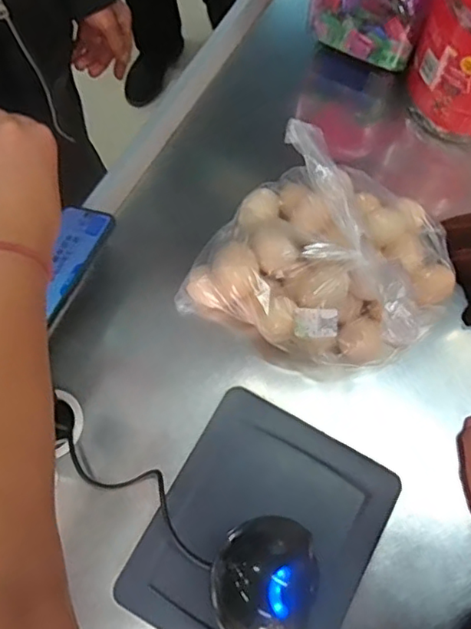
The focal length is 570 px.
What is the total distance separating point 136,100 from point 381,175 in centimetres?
113.9

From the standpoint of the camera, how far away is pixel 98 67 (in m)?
0.83

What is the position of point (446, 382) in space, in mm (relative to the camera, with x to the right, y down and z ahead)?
(224, 72, 597)

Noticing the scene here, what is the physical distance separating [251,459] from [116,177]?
0.35 metres

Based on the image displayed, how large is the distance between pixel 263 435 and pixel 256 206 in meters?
0.24

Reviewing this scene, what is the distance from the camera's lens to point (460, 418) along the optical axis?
585mm

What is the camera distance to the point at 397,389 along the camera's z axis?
0.60 metres

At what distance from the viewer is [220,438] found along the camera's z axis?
0.58 metres

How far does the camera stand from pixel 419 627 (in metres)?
0.52

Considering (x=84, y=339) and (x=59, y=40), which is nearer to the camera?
(x=84, y=339)

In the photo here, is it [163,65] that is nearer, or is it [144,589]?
[144,589]

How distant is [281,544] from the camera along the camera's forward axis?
1.424 feet

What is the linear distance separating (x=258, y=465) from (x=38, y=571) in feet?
1.16

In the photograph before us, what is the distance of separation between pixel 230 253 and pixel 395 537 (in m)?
0.32

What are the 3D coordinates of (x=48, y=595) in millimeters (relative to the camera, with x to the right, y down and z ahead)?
(-74, 112, 233)

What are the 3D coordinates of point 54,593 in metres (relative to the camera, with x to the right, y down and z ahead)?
(-0.073, 0.113, 0.238)

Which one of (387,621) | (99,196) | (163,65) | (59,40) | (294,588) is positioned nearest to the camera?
(294,588)

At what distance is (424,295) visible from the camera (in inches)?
22.43

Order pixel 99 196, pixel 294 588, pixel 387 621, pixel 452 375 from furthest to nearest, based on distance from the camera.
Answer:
pixel 99 196
pixel 452 375
pixel 387 621
pixel 294 588

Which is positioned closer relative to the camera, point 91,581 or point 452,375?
point 91,581

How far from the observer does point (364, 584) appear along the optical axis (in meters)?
0.54

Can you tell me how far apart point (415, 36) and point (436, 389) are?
40.0cm

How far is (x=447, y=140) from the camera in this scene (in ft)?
2.29
